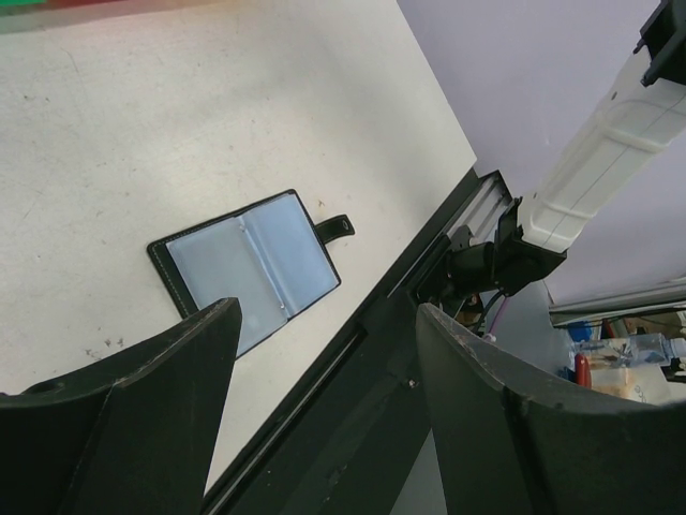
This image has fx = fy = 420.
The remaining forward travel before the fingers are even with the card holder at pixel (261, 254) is 146 millimetres.
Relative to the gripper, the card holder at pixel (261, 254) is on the left.
